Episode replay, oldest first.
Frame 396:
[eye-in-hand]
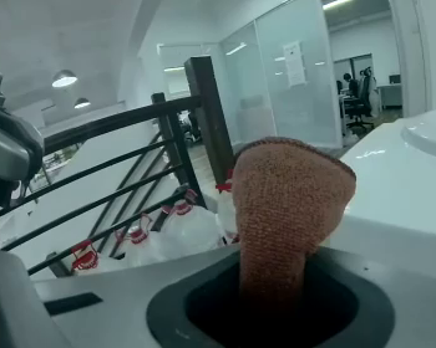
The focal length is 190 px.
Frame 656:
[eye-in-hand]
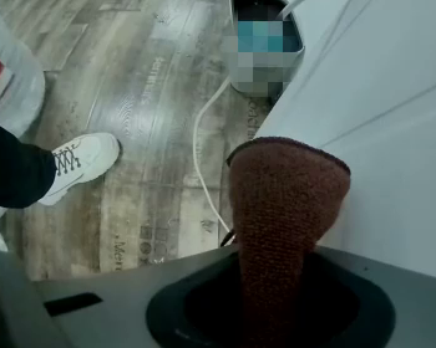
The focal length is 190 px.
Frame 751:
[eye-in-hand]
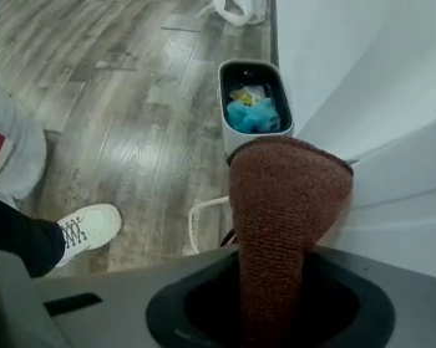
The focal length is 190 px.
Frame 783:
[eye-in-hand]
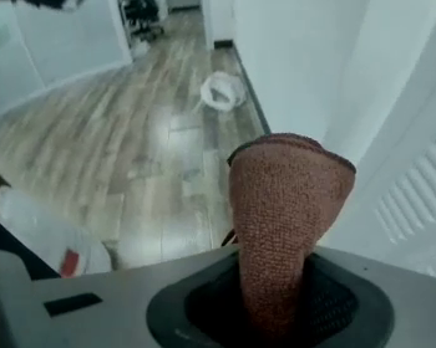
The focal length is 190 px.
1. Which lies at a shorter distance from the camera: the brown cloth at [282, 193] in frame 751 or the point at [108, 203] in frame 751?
the brown cloth at [282, 193] in frame 751
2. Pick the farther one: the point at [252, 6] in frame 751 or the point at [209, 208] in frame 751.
the point at [252, 6] in frame 751
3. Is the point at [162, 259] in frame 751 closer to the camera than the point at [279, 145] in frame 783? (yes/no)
no
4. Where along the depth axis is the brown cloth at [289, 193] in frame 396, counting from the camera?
approx. 7 centimetres
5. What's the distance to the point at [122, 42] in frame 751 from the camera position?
approx. 71 centimetres
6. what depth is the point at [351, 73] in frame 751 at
approx. 19 centimetres
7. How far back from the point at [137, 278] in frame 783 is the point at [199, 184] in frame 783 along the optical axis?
approx. 77 centimetres
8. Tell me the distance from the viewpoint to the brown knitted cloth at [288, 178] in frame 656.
approx. 8 centimetres
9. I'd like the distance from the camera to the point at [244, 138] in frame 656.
approx. 49 centimetres
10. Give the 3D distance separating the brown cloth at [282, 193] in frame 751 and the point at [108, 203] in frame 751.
approx. 56 centimetres
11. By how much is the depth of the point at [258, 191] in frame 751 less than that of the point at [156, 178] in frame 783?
81 centimetres
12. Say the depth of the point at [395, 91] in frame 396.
approx. 303 centimetres
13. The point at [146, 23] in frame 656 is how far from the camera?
approx. 55 centimetres
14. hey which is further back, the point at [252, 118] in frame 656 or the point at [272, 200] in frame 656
the point at [252, 118] in frame 656
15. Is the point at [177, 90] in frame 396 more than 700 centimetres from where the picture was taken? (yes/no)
no
